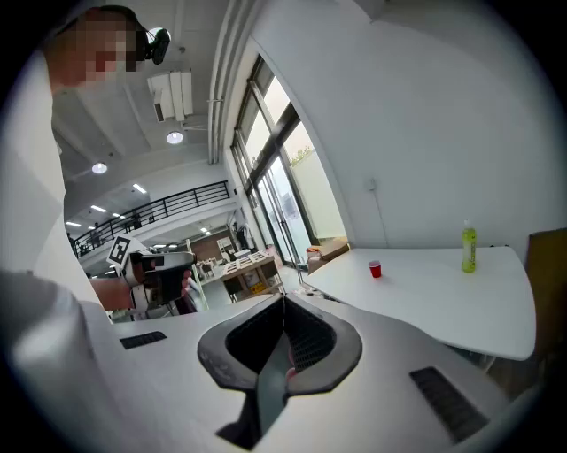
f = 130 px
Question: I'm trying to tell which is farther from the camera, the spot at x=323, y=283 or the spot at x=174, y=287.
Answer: the spot at x=323, y=283

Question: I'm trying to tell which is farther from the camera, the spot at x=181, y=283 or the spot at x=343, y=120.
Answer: the spot at x=343, y=120

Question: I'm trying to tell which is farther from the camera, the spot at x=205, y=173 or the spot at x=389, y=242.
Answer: the spot at x=205, y=173

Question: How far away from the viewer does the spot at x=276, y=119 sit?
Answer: Estimated at 204.8 centimetres.

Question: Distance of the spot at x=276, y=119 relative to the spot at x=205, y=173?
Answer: The distance is about 441.7 centimetres.

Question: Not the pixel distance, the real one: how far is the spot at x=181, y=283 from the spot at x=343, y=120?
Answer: It's about 137.6 centimetres.

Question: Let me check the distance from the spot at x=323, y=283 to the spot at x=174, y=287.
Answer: They're about 75.3 centimetres apart.

